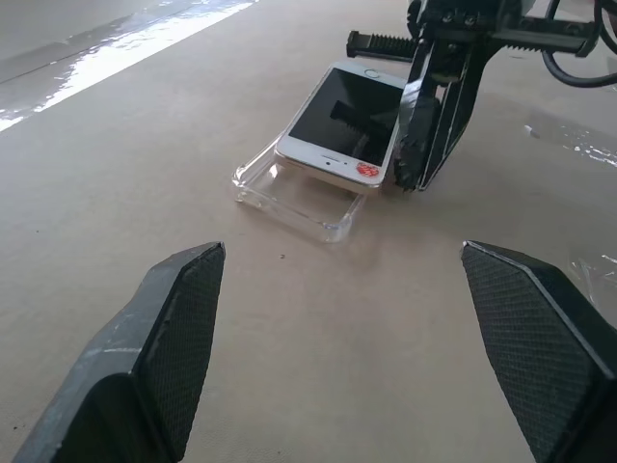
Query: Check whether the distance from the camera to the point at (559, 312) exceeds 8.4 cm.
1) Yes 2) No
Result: 2) No
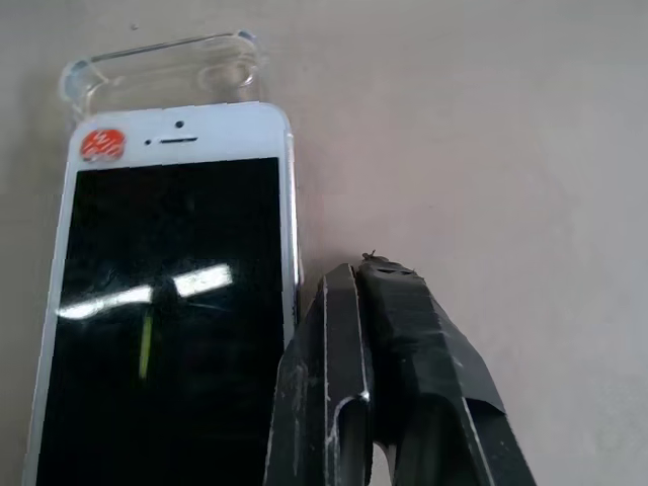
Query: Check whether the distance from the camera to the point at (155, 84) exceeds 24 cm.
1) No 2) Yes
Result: 1) No
